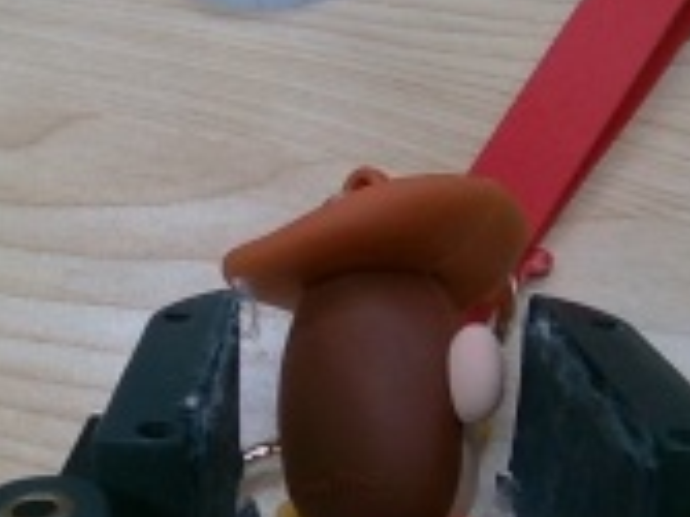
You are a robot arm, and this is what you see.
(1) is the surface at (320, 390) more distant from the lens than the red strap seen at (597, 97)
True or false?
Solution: false
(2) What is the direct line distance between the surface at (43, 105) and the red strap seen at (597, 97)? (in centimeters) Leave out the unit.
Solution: 11.4
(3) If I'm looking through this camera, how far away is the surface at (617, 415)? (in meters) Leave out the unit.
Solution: 0.079
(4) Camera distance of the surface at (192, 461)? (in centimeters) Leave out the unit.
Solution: 7.3
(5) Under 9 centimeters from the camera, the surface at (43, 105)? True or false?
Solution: false
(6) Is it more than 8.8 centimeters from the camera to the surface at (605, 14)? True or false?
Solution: true
